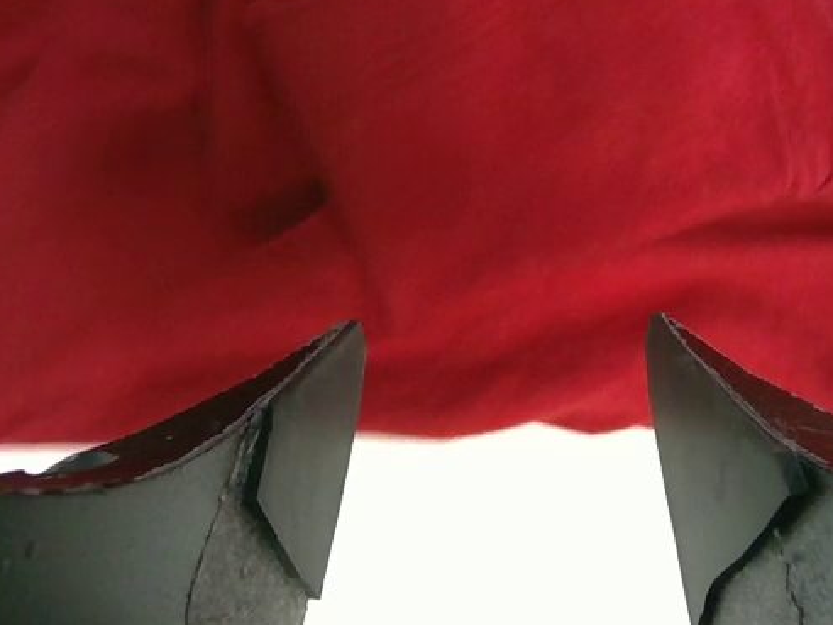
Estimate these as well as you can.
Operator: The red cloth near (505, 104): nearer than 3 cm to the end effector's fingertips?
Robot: no
